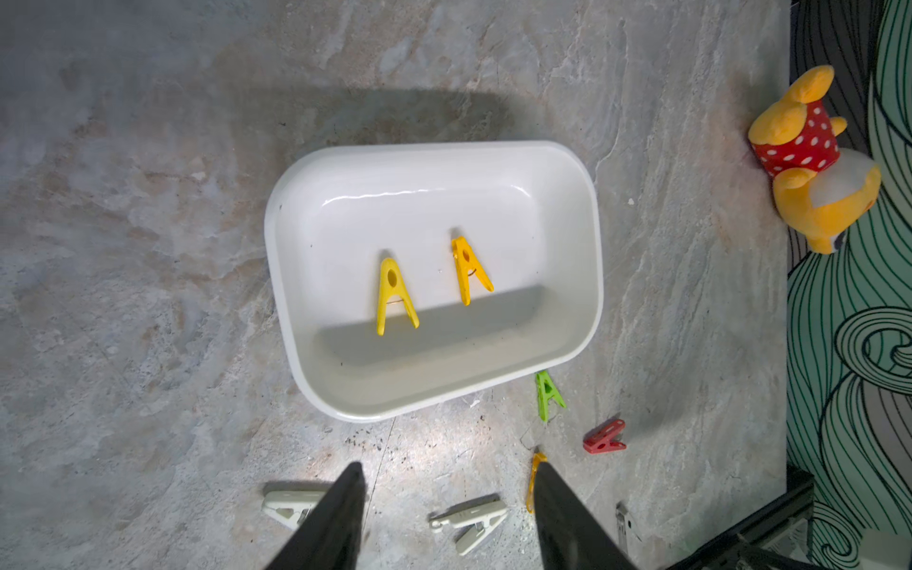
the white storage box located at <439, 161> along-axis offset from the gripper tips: 18 cm.
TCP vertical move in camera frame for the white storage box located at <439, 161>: Up.
